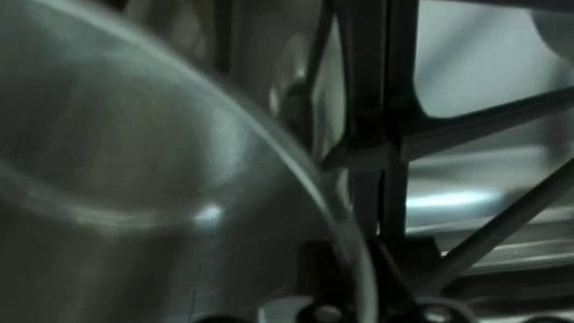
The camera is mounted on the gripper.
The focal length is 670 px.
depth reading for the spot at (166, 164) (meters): 0.223
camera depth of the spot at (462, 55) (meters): 0.310
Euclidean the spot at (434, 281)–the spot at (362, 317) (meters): 0.200
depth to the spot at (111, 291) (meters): 0.222
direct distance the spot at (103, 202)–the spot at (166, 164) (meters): 0.029
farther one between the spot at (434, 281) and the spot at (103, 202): spot at (434, 281)
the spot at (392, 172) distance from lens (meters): 0.320
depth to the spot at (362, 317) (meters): 0.147
